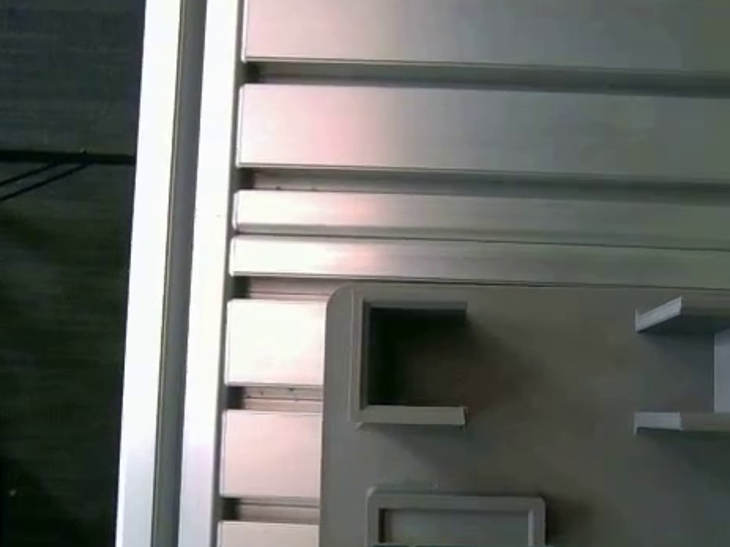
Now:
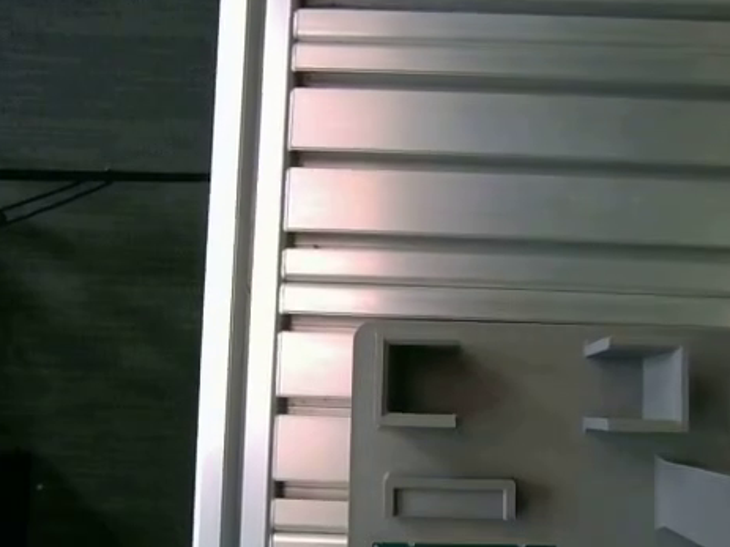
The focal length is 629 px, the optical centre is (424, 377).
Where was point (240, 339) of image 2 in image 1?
[178, 310]
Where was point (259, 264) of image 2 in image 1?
[203, 210]
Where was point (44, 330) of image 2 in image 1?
[18, 324]
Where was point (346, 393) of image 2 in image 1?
[316, 380]
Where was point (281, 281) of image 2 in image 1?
[232, 233]
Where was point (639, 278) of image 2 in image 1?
[705, 228]
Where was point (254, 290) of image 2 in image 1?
[197, 245]
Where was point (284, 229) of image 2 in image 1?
[236, 165]
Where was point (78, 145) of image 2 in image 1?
[54, 128]
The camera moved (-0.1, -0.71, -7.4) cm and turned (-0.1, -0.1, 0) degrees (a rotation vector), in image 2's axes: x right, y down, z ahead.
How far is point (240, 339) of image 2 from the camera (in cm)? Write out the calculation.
In image 1: (178, 310)
Lens distortion: small
Without the rotation = (178, 310) rotated by (0.1, 0.1, 0) degrees = (179, 309)
Shift in x = 179 - 240 = -61 px
Pixels from centre = 179 - 424 = -245 px
Depth = (focal length × move right - pixels from centre × move ahead) / shift = (629 × (-0.1) - (-245) × (-7.4)) / (-61) = (-62.9 - 1813) / (-61) = -1875.9 / (-61) = 30.8 cm
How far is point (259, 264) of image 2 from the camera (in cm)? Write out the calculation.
In image 1: (203, 210)
Lens distortion: small
Without the rotation = (203, 210) rotated by (0.1, 0.1, 0) degrees = (204, 209)
Shift in x = 204 - 259 = -55 px
Pixels from centre = 204 - 424 = -220 px
Depth = (focal length × move right - pixels from centre × move ahead) / shift = (629 × (-0.1) - (-220) × (-7.4)) / (-55) = (-62.9 - 1628) / (-55) = -1690.9 / (-55) = 30.7 cm
